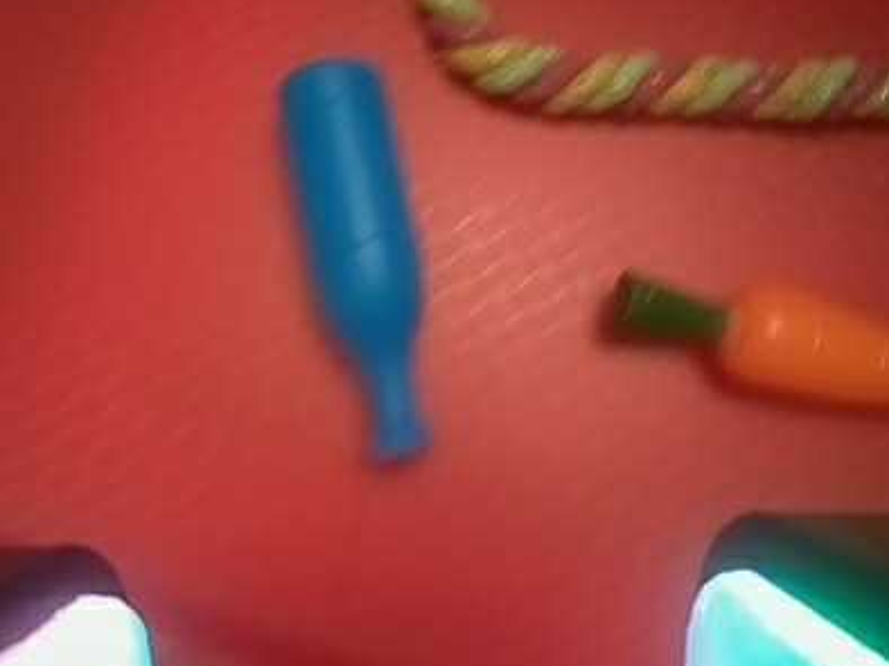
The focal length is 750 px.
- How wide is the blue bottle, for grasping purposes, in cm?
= 3.0
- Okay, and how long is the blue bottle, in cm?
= 10.9
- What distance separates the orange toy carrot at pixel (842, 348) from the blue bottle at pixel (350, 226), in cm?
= 14.4
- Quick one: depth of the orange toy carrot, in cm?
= 20.8
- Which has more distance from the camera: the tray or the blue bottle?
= tray
